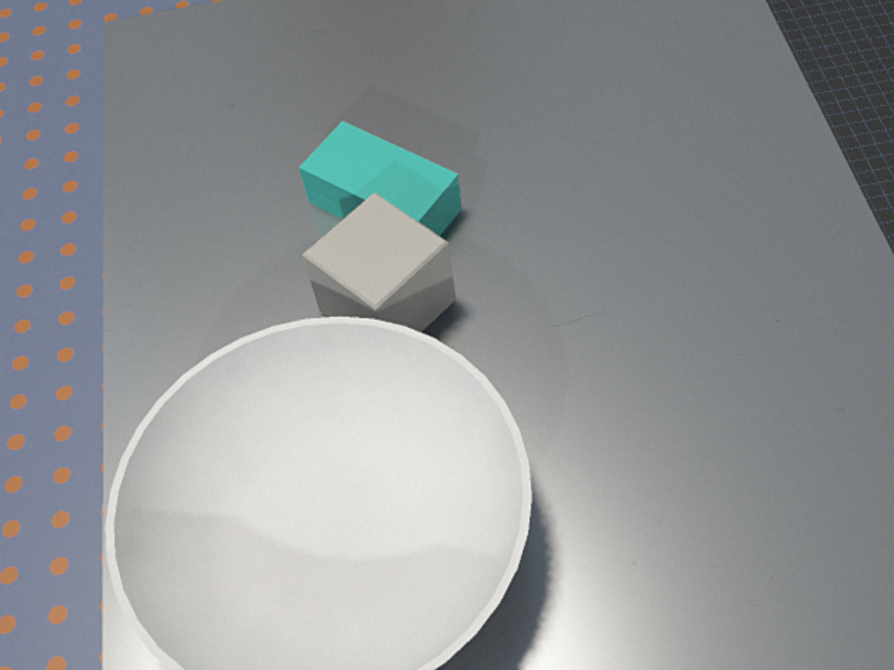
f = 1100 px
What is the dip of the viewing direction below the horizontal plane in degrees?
57
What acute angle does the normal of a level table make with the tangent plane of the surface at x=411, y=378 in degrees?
35
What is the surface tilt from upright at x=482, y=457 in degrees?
39
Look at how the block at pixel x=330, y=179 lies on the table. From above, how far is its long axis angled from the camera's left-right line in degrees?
34
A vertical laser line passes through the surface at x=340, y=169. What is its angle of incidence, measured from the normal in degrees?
0
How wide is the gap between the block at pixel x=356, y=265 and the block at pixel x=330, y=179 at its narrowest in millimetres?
5
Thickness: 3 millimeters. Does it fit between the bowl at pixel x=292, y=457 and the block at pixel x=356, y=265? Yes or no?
yes
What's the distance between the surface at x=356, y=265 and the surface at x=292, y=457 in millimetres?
82
